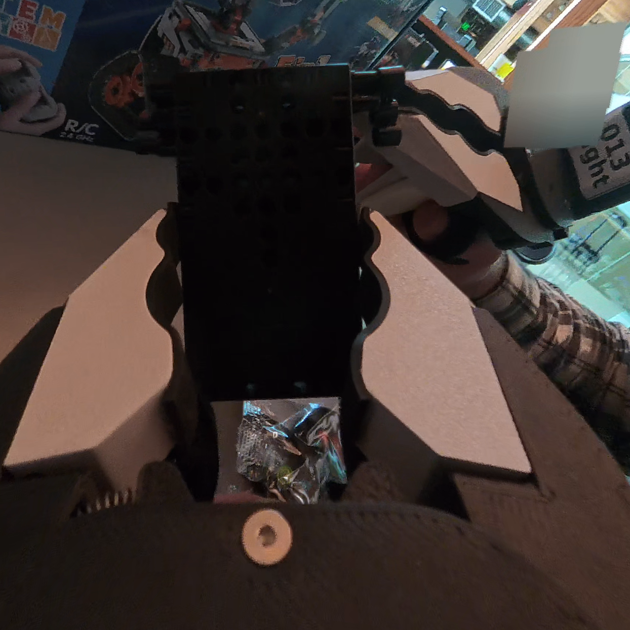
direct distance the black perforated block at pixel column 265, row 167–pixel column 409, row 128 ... 6.4 cm
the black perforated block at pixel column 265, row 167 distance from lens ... 11.7 cm
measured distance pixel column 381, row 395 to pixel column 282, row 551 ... 3.0 cm
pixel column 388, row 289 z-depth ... 9.7 cm
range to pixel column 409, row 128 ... 14.8 cm
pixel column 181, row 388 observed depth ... 7.4 cm
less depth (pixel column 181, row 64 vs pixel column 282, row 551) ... pixel column 282, row 551
